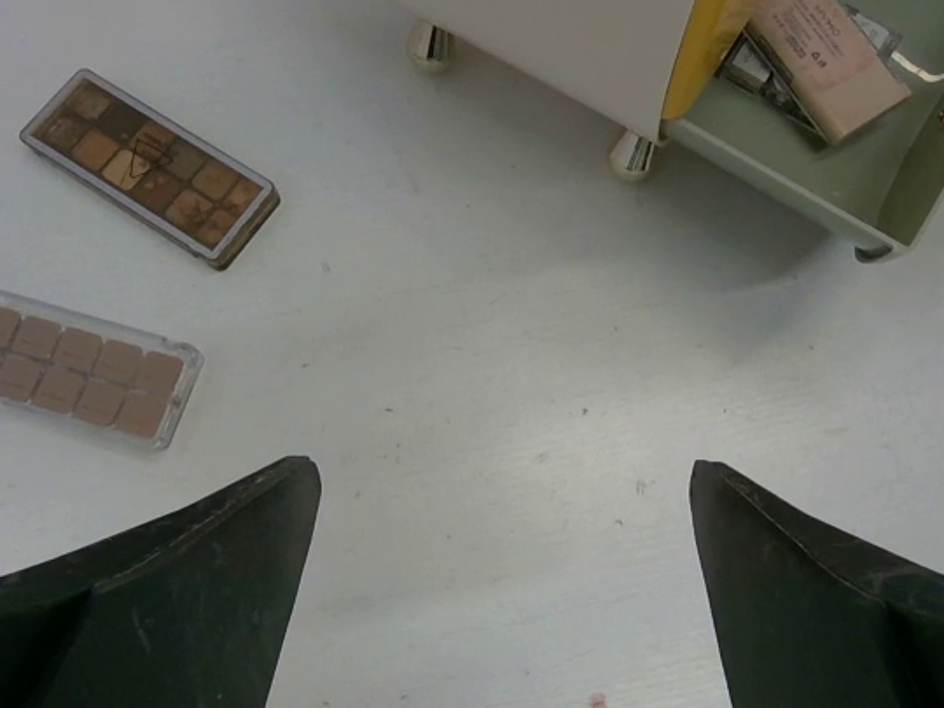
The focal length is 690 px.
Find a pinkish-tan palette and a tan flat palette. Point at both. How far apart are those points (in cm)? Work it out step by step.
Pinkish-tan palette: at (76, 367), depth ≈ 32.1 cm
Tan flat palette: at (827, 60), depth ≈ 33.0 cm
Gap across the image ≈ 38.9 cm
Depth gap = 33.0 − 32.1 = 0.9 cm
Distance = √(gap across the image² + depth gap²) = √(38.9² + 0.9²) = 38.9 cm
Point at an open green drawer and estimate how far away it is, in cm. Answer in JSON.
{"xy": [888, 165], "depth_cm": 35.0}
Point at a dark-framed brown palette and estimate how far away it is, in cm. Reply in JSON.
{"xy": [149, 166], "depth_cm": 35.1}
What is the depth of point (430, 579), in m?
0.315
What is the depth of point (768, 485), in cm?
33.0
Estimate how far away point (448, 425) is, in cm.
33.2
